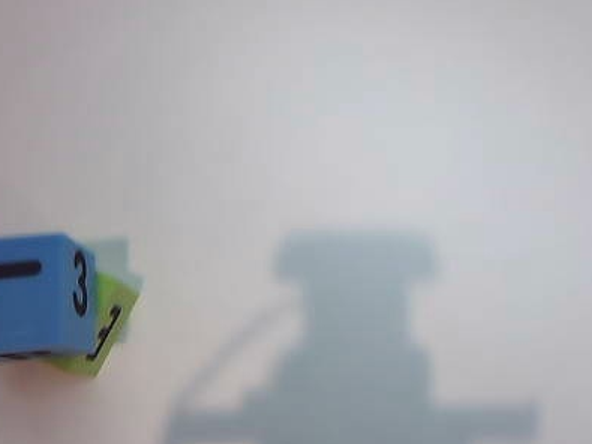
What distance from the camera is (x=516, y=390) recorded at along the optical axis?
1.293ft

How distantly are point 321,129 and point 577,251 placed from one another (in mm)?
178

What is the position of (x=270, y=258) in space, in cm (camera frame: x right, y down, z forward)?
(-1.5, 2.2, 41.4)

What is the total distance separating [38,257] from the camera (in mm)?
317

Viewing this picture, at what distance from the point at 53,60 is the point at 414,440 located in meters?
0.317

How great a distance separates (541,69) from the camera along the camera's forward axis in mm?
433

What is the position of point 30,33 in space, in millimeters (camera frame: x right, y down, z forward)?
(-163, -116, 445)

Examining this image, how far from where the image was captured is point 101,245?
0.418m

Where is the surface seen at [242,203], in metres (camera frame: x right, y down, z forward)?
(-0.033, -0.011, 0.421)

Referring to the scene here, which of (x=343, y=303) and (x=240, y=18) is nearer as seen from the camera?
(x=343, y=303)

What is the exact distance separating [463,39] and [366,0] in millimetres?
69

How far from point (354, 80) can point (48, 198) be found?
7.82 inches

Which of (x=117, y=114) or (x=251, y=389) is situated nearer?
(x=251, y=389)

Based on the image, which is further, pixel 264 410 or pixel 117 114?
pixel 117 114

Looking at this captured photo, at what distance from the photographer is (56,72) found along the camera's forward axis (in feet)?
1.443

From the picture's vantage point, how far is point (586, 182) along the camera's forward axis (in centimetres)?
41.8

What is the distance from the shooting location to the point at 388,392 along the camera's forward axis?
396 millimetres

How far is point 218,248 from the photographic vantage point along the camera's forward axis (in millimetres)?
416

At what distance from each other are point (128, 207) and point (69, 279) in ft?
0.334

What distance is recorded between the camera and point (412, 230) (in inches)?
16.34

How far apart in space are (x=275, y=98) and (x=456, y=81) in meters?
0.117
